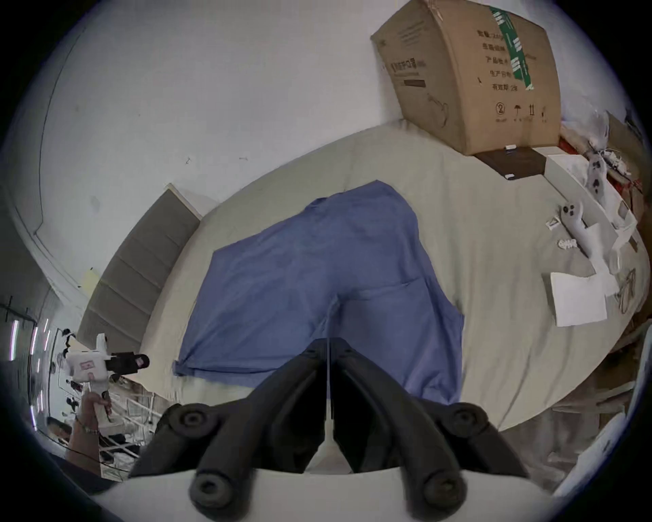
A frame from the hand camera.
Estimate how far from the lens the point at (294, 259) is. A rough figure will do. Write numbers in words.
=> four hundred twenty-eight millimetres
How far away from the viewer does the point at (420, 200) sit? A rough figure will do. Write numbers in words.
=> three hundred eighty-four millimetres
From the camera, how far is the point at (437, 394)? A rough figure will do. Write numbers in words.
=> one hundred seventy-four millimetres
Which sits closer to the camera, the point at (329, 205) or the point at (209, 195), in this frame?
=> the point at (329, 205)
